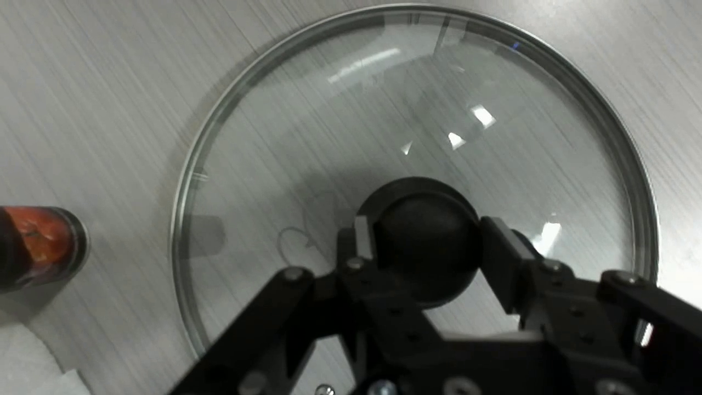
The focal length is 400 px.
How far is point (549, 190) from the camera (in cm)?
21.6
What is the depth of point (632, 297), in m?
0.11
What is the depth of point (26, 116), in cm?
22.4
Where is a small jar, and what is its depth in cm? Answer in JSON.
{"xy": [41, 247], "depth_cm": 18.6}
